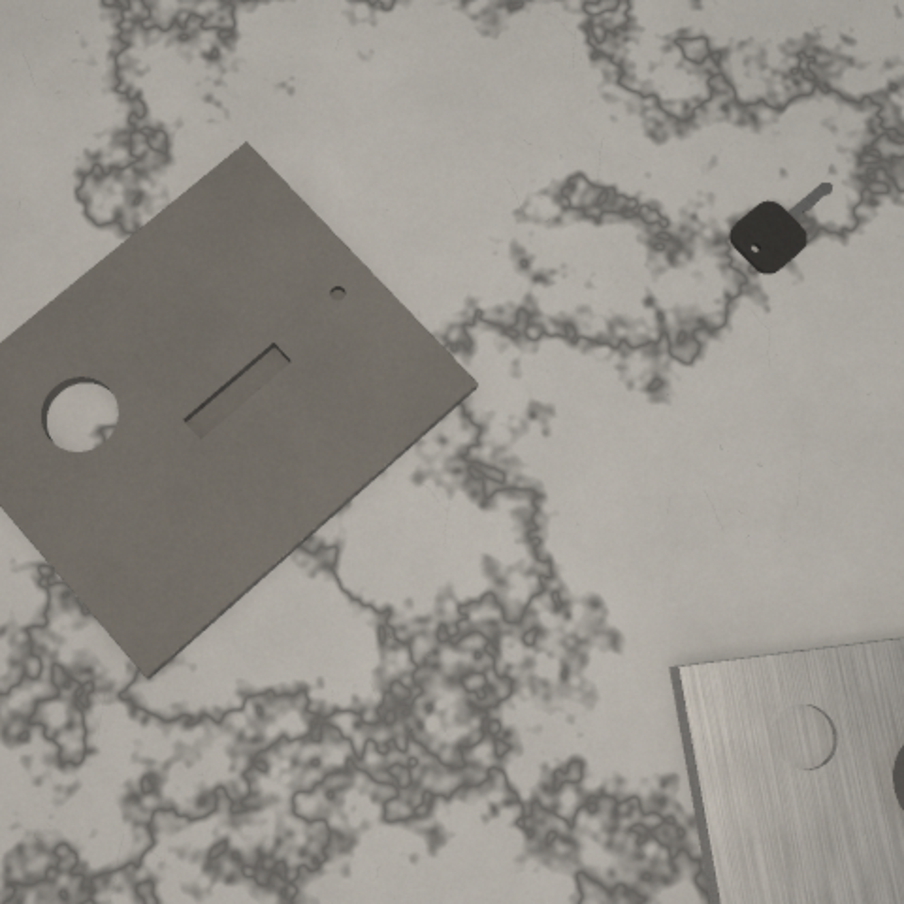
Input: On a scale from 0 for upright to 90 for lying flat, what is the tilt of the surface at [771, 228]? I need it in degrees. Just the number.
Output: 90
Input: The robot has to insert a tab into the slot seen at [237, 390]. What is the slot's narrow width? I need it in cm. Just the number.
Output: 1.1
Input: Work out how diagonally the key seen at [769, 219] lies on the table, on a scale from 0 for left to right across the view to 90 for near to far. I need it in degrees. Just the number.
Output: 41
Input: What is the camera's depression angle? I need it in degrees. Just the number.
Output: 77
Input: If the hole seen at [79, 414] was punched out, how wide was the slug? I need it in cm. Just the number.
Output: 3.2
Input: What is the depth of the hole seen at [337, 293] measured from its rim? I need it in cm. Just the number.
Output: 0.5
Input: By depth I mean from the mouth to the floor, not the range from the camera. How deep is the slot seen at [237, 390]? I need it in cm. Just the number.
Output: 0.7
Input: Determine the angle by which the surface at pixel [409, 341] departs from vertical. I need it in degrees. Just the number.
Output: 90
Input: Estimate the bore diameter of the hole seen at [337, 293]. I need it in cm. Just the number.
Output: 0.7
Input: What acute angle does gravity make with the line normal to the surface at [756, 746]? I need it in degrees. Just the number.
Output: 0
